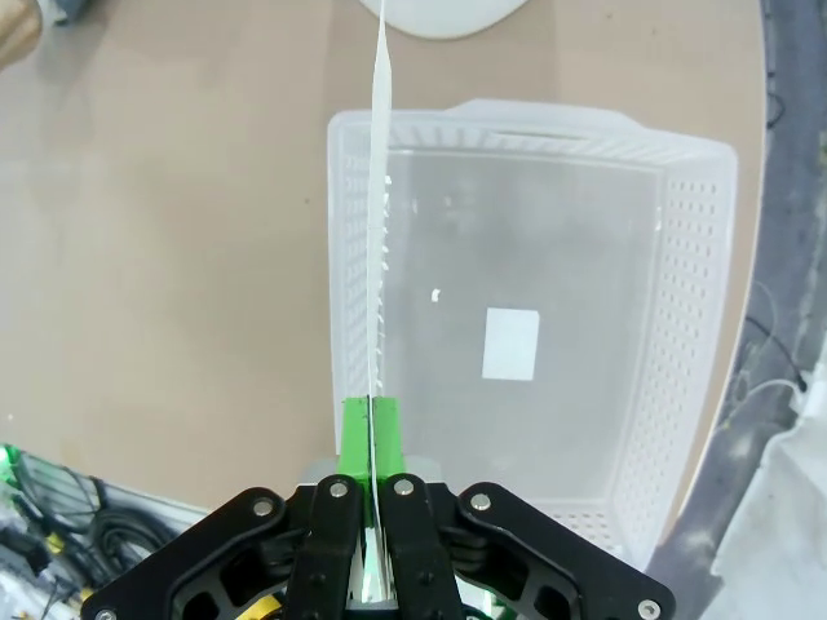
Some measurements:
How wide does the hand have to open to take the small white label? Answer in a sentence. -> Measured across, the small white label comes to 0.035 m.
